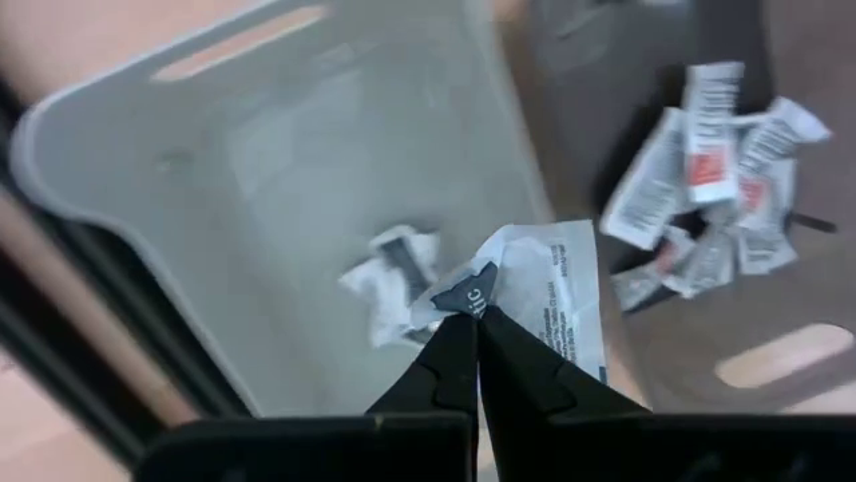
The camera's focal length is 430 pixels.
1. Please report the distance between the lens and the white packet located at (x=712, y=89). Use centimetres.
18.7 centimetres
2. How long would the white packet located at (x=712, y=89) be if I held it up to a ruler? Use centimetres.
6.2 centimetres
